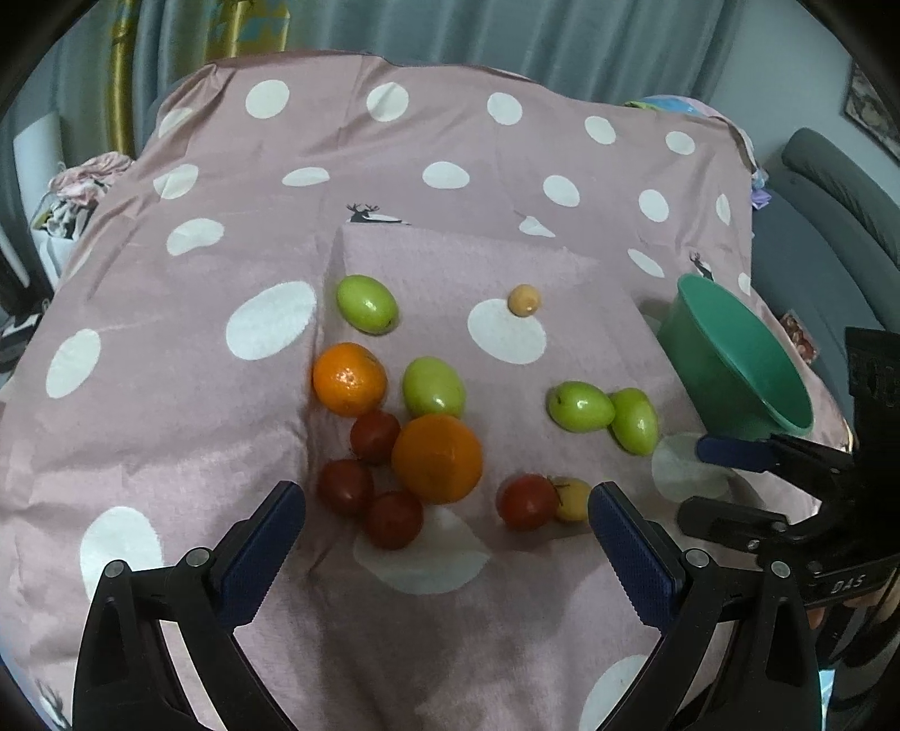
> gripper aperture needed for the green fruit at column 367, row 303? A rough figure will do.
36 millimetres
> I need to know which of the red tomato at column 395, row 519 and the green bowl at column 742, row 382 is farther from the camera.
the green bowl
